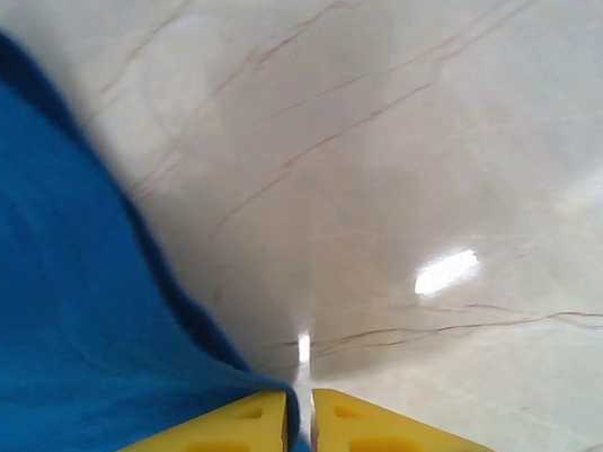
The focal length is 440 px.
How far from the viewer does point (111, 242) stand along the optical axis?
8.5 cm

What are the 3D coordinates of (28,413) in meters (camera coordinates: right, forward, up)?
(-0.063, 0.098, -0.043)

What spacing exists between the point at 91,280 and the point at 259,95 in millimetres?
49

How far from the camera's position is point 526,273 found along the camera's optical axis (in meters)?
0.090

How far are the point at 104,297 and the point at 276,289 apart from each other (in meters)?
0.035

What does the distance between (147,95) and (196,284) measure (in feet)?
0.124

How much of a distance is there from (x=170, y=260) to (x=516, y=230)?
69 millimetres

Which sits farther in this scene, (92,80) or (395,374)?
(395,374)

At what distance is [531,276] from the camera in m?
0.091

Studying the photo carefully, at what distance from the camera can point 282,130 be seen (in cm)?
8.1

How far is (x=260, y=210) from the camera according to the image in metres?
0.086

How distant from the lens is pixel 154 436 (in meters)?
0.069

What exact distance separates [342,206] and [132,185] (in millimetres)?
40

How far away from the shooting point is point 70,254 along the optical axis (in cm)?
8.5

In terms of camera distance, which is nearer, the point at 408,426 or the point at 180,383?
the point at 408,426

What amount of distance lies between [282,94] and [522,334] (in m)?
0.071

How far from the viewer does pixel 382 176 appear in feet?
0.274

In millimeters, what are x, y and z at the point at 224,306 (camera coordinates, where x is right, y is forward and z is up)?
(-16, 93, -17)

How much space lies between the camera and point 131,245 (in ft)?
0.282

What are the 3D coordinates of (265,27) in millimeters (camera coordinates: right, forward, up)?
(-6, 75, 33)
